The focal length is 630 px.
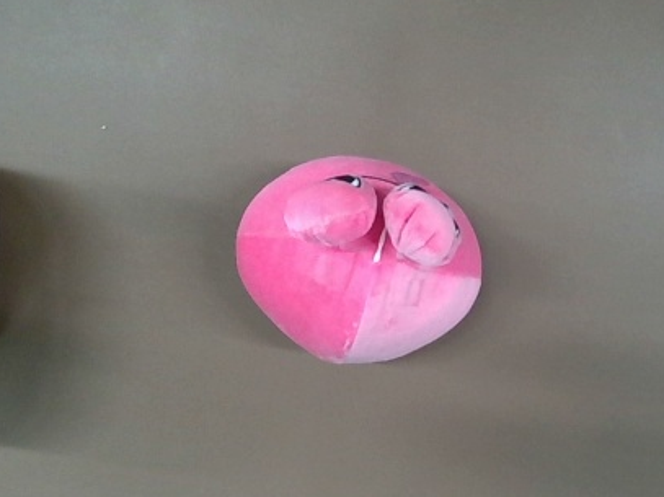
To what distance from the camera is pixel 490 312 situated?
0.552 meters

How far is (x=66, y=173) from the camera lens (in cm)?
56.7

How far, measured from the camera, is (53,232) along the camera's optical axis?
22.64 inches

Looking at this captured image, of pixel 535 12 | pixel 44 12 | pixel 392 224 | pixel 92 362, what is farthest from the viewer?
pixel 92 362

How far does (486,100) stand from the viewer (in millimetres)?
530

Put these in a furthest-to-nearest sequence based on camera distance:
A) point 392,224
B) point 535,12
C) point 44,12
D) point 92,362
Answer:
point 92,362 → point 44,12 → point 535,12 → point 392,224

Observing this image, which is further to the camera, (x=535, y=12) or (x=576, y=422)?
(x=576, y=422)

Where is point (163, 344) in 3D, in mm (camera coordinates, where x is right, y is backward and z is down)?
(-150, -580, 88)

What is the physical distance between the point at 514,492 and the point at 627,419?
12.6cm

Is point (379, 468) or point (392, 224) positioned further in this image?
point (379, 468)

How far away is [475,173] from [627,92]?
0.144 metres

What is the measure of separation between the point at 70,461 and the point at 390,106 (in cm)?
44.0

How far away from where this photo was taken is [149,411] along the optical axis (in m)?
0.589

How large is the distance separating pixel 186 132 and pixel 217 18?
0.096 m

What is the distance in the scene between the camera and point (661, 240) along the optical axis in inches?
20.91

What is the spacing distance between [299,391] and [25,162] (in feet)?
1.013

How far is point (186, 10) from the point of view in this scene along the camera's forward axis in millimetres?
542

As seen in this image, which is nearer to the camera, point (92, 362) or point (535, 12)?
point (535, 12)

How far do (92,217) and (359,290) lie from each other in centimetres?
27.6

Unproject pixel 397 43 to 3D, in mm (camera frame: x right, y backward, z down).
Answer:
(55, -531, -169)

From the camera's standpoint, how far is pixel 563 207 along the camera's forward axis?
0.535m

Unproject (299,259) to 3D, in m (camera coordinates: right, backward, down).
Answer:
(-0.021, -0.432, 0.008)

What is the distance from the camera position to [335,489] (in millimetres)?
584
